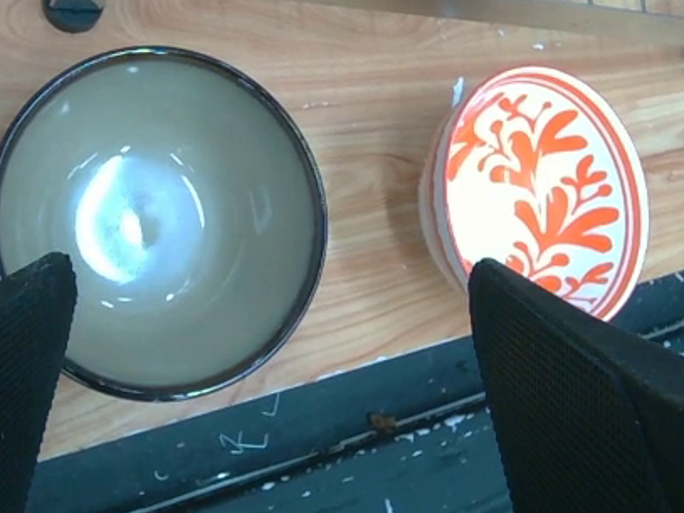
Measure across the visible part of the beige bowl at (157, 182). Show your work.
True size ≈ 11.0 cm
Edges: (52, 81), (266, 358)
Size in pixels = sqrt((266 - 52)^2 + (358 - 81)^2) = 350 px
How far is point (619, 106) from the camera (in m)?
0.411
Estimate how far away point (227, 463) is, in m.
0.307
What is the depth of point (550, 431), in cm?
10.5
